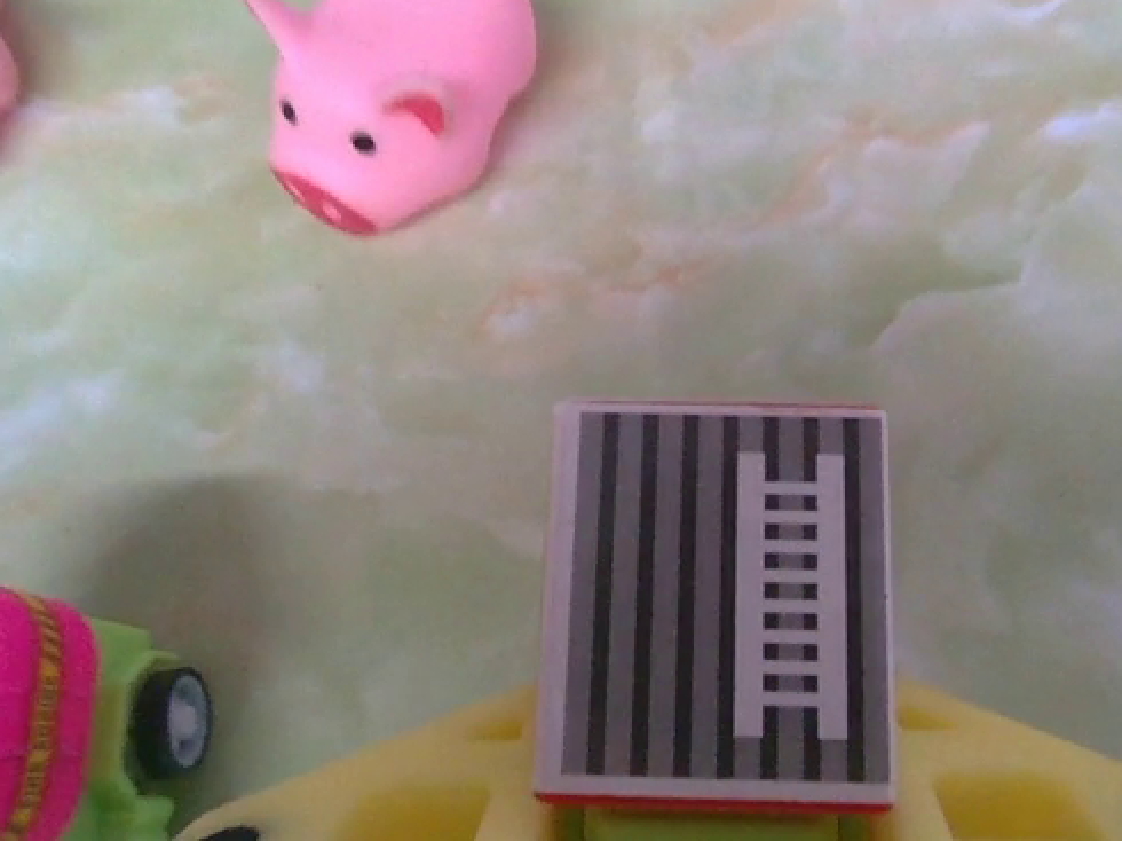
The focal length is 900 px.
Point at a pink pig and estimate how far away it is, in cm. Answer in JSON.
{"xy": [401, 65], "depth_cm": 12.0}
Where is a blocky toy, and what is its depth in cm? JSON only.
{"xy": [720, 592], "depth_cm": 6.6}
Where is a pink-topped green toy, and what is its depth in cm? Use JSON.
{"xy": [49, 764], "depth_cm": 9.0}
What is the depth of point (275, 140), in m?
0.124
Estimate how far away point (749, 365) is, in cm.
13.4
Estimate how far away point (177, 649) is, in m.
0.119
